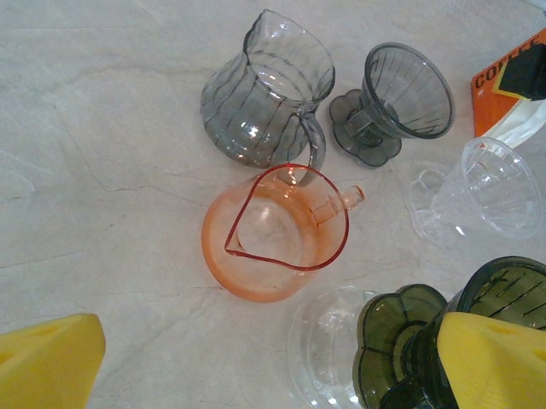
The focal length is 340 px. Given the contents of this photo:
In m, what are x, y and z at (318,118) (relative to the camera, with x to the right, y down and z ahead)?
(0.056, -0.096, 0.370)

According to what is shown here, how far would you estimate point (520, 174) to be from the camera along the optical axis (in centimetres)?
34.3

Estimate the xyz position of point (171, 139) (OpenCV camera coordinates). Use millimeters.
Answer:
(-86, -59, 298)

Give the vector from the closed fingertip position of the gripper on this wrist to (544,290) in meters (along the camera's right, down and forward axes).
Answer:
(0.141, 0.009, 0.078)

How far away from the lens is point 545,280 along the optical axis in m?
0.17

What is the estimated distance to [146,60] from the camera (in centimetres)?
31.4

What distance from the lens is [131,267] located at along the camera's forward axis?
0.25 metres

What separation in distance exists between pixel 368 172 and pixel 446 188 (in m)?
0.08

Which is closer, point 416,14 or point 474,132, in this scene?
point 474,132

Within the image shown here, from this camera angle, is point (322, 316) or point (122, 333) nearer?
point (122, 333)

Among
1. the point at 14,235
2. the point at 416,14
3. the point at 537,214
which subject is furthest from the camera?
the point at 416,14

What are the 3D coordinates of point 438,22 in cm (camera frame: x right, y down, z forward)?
(27.2, -29.2, 52.8)

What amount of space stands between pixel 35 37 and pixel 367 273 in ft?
1.20

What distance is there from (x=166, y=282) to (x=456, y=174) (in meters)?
0.28

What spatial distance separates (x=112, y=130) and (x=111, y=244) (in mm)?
98

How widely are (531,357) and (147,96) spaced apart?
0.32 metres

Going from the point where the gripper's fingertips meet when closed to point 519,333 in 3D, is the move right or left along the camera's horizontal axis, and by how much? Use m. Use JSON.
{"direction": "right", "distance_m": 0.056}

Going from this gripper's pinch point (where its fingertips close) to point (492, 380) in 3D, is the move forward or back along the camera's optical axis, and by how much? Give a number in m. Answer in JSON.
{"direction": "back", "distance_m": 0.021}

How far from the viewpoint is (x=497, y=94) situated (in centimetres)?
44.1

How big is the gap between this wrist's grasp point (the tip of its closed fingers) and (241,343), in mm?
190

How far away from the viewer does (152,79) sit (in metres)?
0.31

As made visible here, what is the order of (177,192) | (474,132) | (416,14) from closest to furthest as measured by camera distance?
(177,192) < (474,132) < (416,14)

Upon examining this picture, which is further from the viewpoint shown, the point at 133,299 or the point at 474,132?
the point at 474,132

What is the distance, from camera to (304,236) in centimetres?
31.4

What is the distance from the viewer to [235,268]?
28.3 cm

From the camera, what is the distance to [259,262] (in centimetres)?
29.1

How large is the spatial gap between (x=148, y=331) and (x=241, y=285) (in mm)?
79
